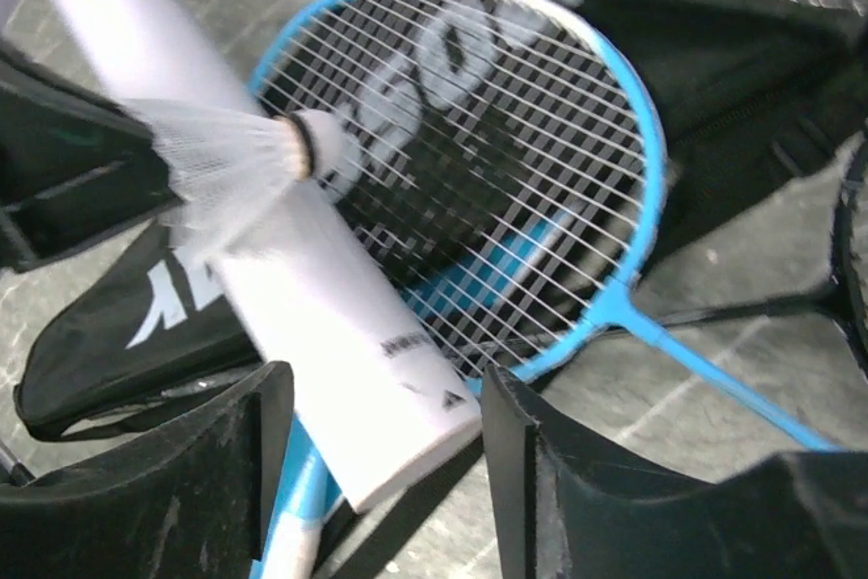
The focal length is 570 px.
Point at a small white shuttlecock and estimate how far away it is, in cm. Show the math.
Position in the image: (238, 156)
Edge pixels: (226, 248), (235, 111)
Span in the image = sqrt((235 - 226)^2 + (248 - 111)^2) = 137 px
Actual span ≈ 5.1 cm
Depth = focal length * actual span / span in the image = 570 * 5.1 / 137 = 21.2 cm
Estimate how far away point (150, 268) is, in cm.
38.3
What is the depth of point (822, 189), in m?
0.235
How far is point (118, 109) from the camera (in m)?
0.211
